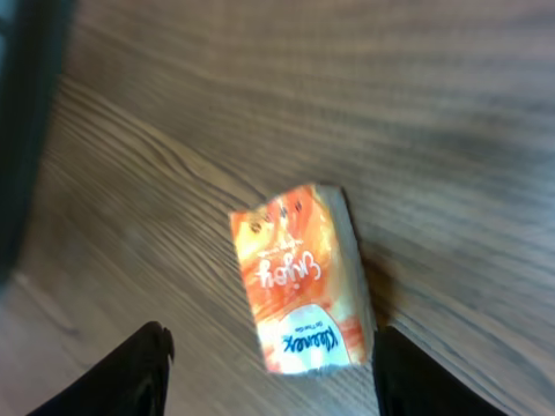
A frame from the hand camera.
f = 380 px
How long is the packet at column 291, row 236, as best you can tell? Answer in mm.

About 76 mm.

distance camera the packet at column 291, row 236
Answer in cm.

About 16.0 cm.

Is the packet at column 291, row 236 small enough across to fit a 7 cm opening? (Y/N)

Y.

